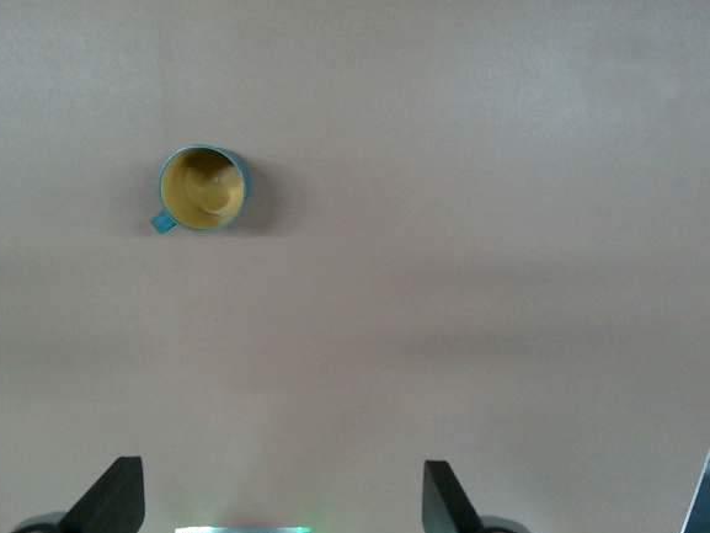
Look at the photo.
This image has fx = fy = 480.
Right or left: which way to slide the gripper toward the cup? Format: JSON
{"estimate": "left"}

What distance along the pointing axis separates the jaws from the cup in cm? Format: JSON
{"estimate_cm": 39.5}

